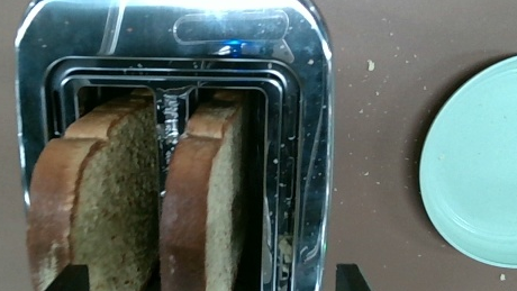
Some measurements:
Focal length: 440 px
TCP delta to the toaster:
1.6 centimetres left; 9.5 centimetres up; 3.4 centimetres forward
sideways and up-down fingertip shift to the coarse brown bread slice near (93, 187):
5.1 centimetres left; 2.9 centimetres up
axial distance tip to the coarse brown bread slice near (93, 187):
2.0 centimetres
